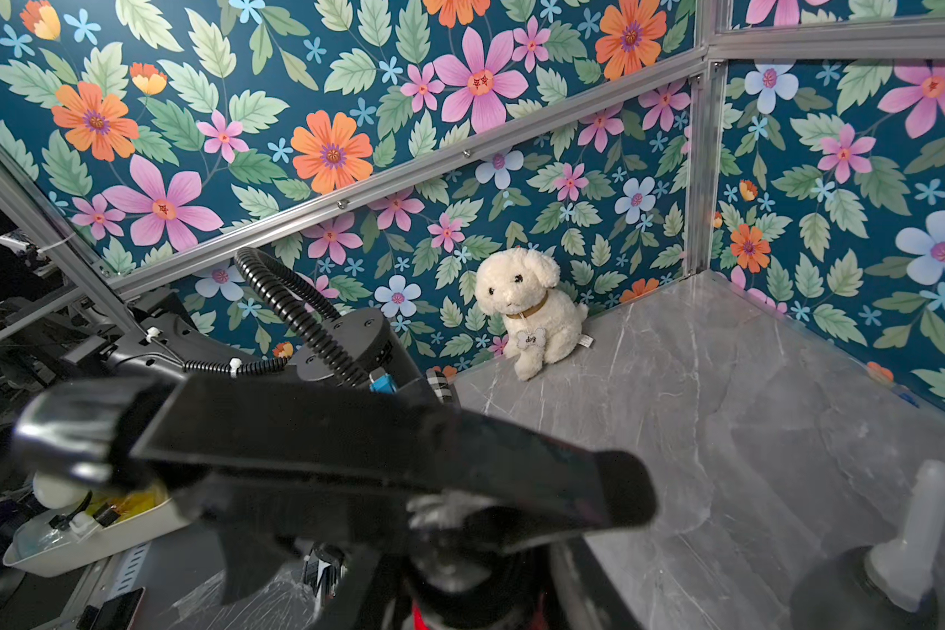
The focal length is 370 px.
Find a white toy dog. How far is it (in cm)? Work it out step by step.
Location: (519, 273)
Opposite edges: (498, 252), (562, 358)
Apparent size = sqrt((562 - 498)^2 + (358 - 252)^2) = 124 px
Actual size: about 22.3 cm
Distance = focal length * actual size / apparent size = 370 * 22.3 / 124 = 66.5 cm
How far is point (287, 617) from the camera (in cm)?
51.5
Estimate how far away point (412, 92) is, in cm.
55.1
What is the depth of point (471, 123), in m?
0.59
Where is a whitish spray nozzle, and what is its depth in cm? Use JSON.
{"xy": [902, 559], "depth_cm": 25.6}
